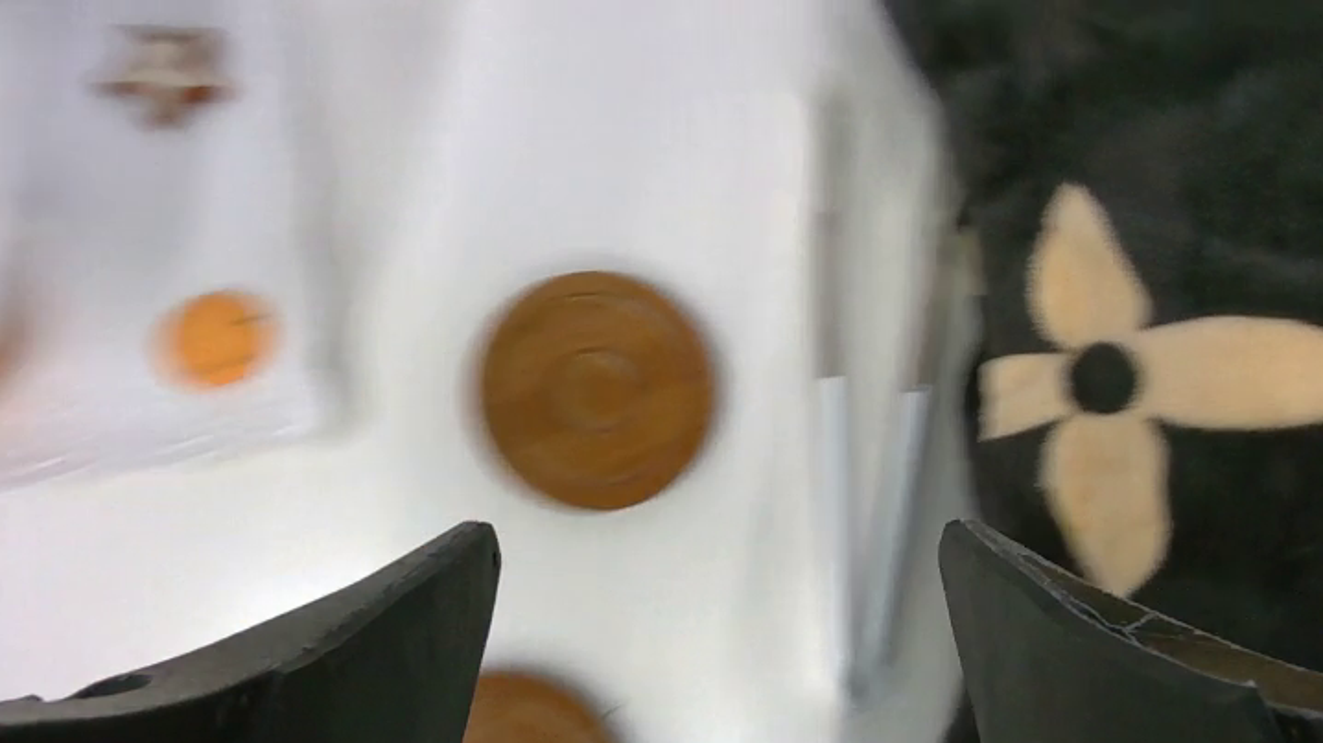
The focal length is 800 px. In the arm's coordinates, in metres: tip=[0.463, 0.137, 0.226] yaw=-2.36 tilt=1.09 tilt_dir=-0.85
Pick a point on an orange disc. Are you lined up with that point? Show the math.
Orange disc: at (222, 323)
Going straight down, the gripper lands at: (670, 574)
Error right in the image ≈ -0.197 m
Error up in the image ≈ 0.105 m
Image right, in the arm's axes = (cos(yaw), sin(yaw)) = (cos(-2.36), sin(-2.36)) = (-0.710, -0.704)
Image up, in the arm's axes = (-sin(yaw), cos(yaw)) = (0.704, -0.710)
Move = error right * image right + error up * image up = -0.197 * (-0.710, -0.704) + 0.105 * (0.704, -0.710) = (0.214, 0.064) m
Target = tip + move = (0.463, 0.137) + (0.214, 0.064) = (0.677, 0.201) m
Distance to move = sqrt(0.214^2 + 0.064^2) = 0.223 m
Lined up (within 0.02 m)? 0.223 >= 0.02, so no
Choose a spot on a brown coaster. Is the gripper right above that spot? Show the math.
Brown coaster: at (596, 373)
Going straight down, the gripper lands at: (670, 574)
Error right in the image ≈ -0.036 m
Error up in the image ≈ 0.089 m
Image right, in the arm's axes = (cos(yaw), sin(yaw)) = (cos(-2.36), sin(-2.36)) = (-0.710, -0.704)
Image up, in the arm's axes = (-sin(yaw), cos(yaw)) = (0.704, -0.710)
Move = error right * image right + error up * image up = -0.036 * (-0.710, -0.704) + 0.089 * (0.704, -0.710) = (0.088, -0.038) m
Target = tip + move = (0.463, 0.137) + (0.088, -0.038) = (0.551, 0.099) m
Distance to move = sqrt(0.088^2 + (-0.038)^2) = 0.096 m
Lined up (within 0.02 m)? 0.096 >= 0.02, so no
